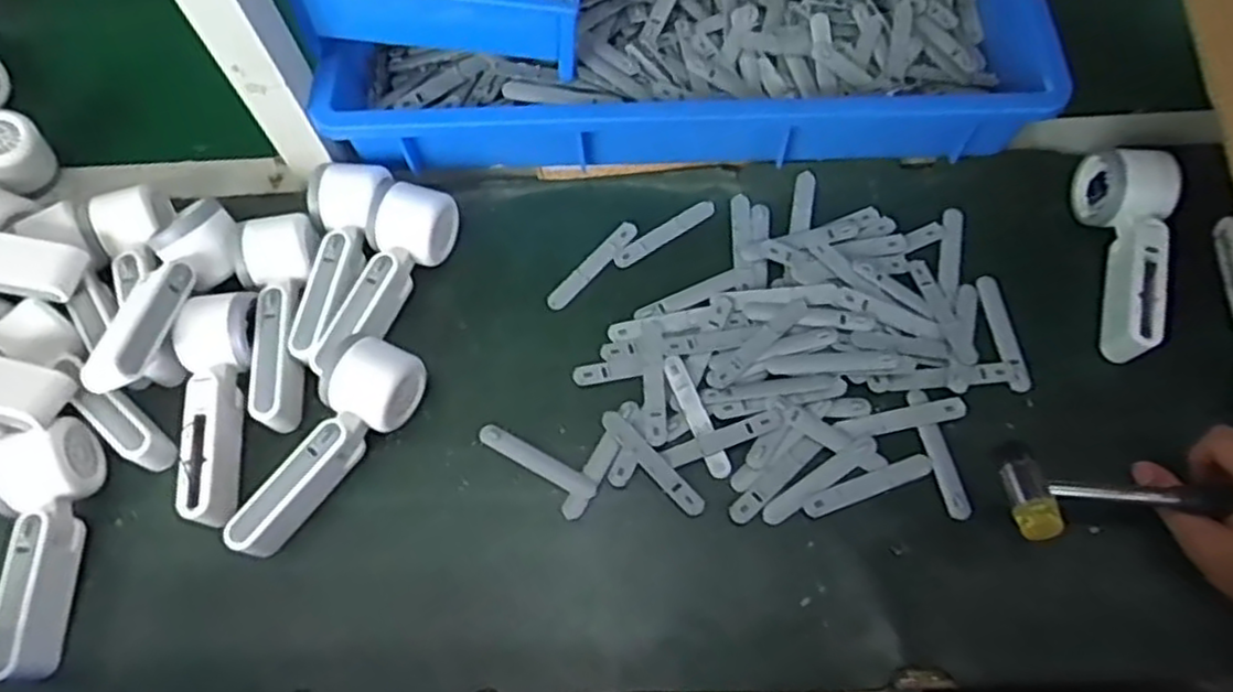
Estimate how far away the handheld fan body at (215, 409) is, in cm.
57.3
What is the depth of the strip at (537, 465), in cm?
57.0
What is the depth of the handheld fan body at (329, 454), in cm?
56.1
